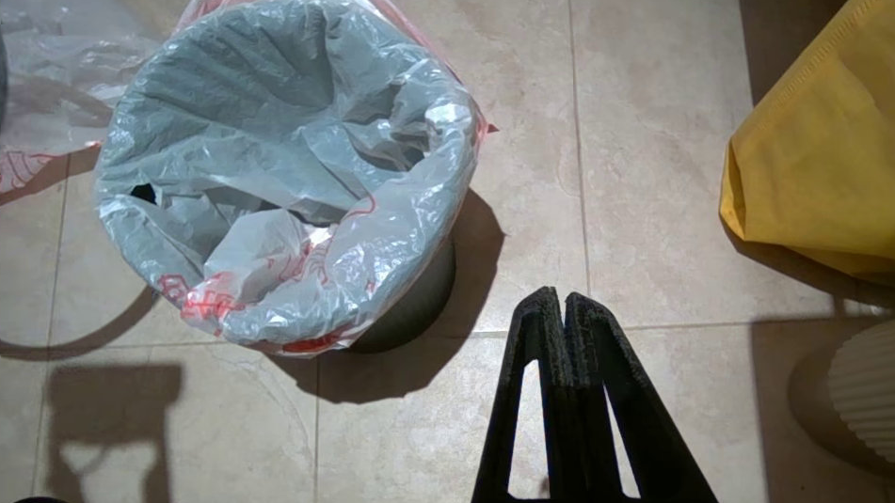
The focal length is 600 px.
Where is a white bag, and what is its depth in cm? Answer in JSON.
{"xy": [287, 181], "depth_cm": 54.9}
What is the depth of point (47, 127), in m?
0.67
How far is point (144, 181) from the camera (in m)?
0.45
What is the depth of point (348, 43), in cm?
46.3
